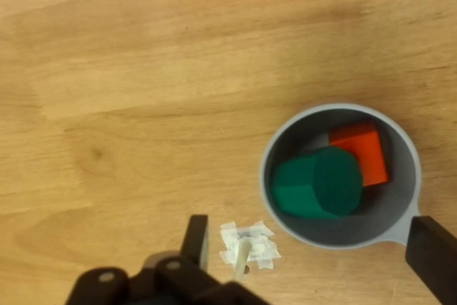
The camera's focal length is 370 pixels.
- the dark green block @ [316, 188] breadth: 5.1 centimetres.
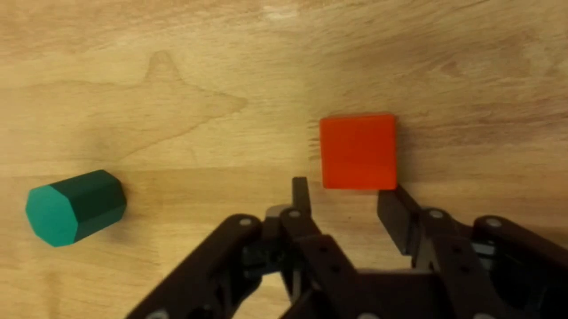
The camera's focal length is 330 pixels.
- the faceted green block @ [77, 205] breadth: 3.6 centimetres.
